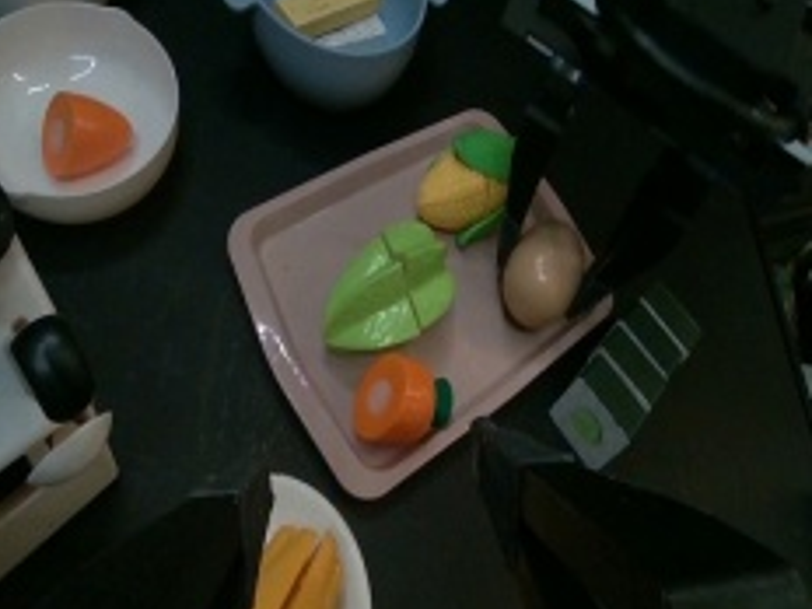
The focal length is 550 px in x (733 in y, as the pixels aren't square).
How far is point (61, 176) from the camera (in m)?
0.309
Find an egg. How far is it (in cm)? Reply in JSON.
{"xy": [547, 278], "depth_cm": 30.9}
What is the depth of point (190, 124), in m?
0.361
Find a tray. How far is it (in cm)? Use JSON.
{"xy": [295, 257], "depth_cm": 33.5}
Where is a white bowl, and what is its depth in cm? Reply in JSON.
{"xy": [19, 89], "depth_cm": 32.4}
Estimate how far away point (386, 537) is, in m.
0.282
